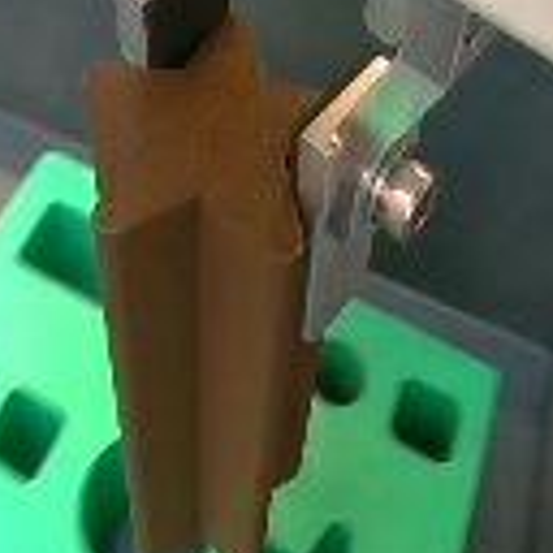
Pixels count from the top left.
| the point at column 429, row 343 distance from lens | 30 cm |
| viewer distance to the point at column 270, row 41 | 35 cm |
| more distant of the point at column 477, row 395 / the point at column 114, row 213 | the point at column 477, row 395 |
| depth reading for the point at column 252, row 321 | 12 cm |
| the point at column 183, row 58 z-depth | 14 cm |
| measured depth of the point at column 149, row 386 | 13 cm |
